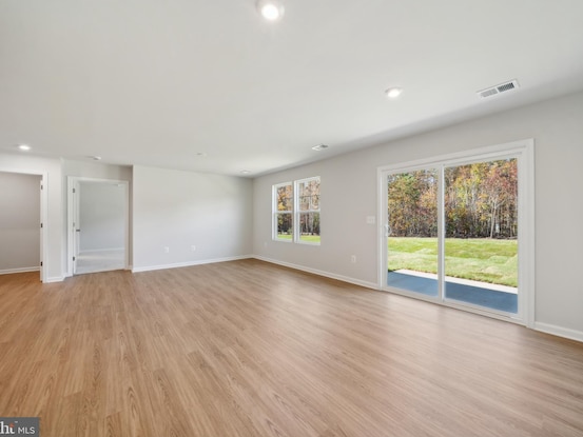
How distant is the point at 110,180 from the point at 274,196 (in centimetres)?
370

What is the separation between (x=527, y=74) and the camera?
192 cm

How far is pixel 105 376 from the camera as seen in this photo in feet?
6.29

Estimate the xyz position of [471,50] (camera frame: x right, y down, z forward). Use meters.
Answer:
(1.28, -1.20, 1.66)

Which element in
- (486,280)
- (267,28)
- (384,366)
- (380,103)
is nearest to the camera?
(267,28)

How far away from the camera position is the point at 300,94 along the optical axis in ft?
7.66

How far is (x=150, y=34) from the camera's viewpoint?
160cm

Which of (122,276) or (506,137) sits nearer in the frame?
(506,137)

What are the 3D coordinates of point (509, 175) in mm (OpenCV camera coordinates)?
(2528, -499, 2693)

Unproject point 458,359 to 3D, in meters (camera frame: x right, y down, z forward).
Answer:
(1.40, 1.18, 1.99)

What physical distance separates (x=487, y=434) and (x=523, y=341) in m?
1.48

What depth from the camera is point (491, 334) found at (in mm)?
2394

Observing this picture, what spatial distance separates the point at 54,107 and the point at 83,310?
245 cm

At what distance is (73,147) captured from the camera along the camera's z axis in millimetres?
4244

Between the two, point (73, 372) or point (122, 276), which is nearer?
point (73, 372)

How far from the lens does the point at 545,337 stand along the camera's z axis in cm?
229

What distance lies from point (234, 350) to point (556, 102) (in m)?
3.95

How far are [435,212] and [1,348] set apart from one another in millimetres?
4900

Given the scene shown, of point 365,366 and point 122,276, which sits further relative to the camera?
point 122,276

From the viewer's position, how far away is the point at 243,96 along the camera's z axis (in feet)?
7.90

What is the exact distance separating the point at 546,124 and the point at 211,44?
3.26m

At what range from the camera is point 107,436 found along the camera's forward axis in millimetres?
1382

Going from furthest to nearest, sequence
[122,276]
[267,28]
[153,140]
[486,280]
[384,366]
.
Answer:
[122,276], [153,140], [486,280], [384,366], [267,28]
